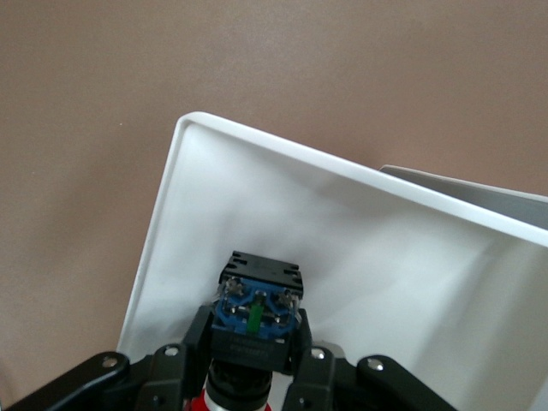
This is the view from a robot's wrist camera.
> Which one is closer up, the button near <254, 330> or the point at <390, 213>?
The button near <254, 330> is nearer the lens.
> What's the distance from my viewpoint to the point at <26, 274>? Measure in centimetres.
Maybe 30.6 cm.
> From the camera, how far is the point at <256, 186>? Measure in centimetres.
I'd estimate 15.8 cm.
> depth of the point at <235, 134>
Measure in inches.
4.9 in.
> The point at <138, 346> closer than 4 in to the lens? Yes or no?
no
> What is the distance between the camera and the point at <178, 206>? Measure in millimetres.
The depth is 152 mm.
